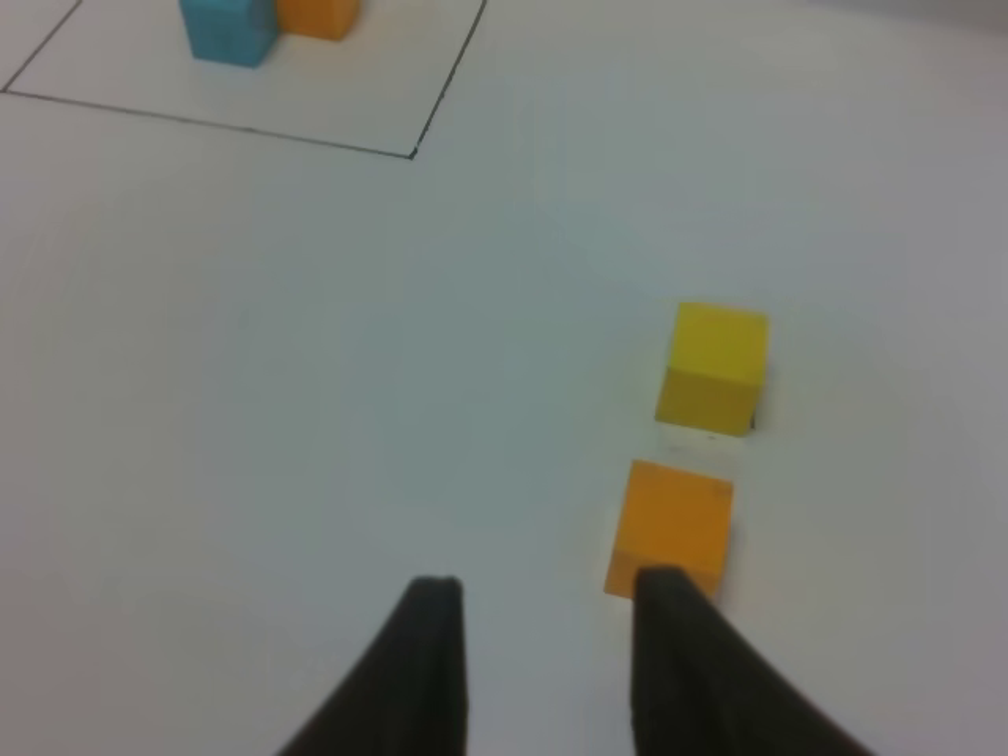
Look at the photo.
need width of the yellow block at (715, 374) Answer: 4.0 centimetres
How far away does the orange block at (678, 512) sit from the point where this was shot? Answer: 36.2 centimetres
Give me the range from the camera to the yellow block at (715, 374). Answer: 40.2 centimetres
